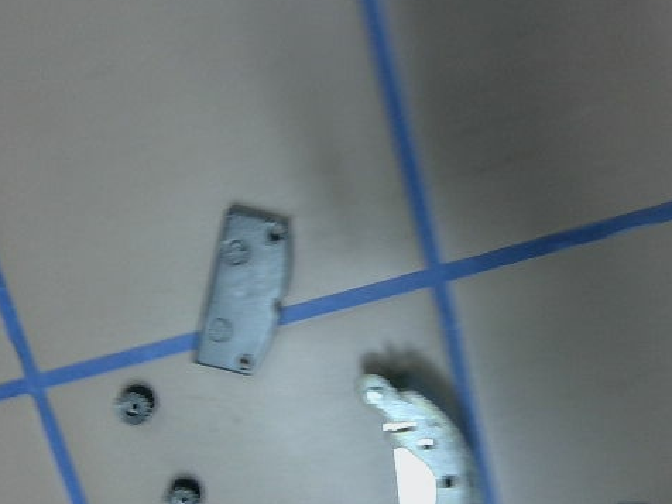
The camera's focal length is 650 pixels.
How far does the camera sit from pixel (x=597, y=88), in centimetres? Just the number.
37
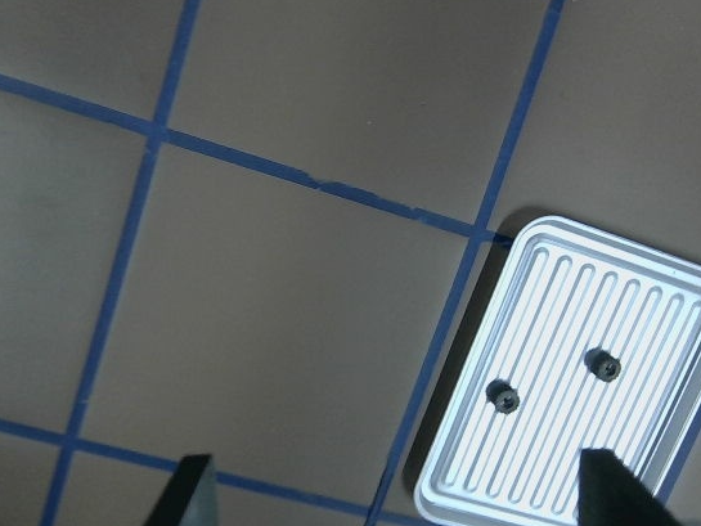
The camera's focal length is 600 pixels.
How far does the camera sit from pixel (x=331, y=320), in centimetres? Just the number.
45
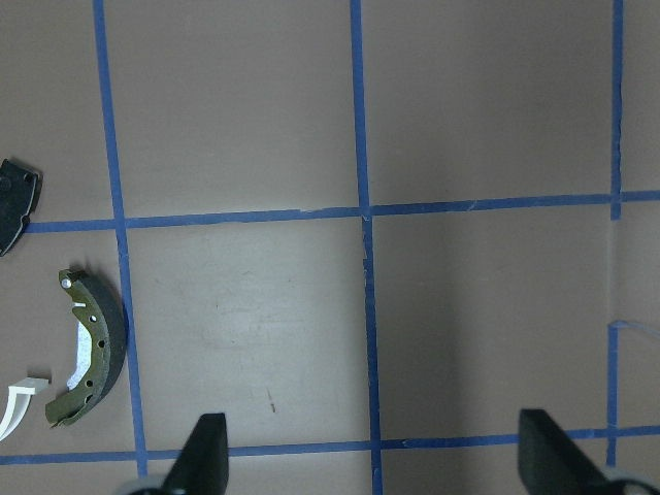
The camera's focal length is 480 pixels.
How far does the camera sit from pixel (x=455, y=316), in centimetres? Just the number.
48
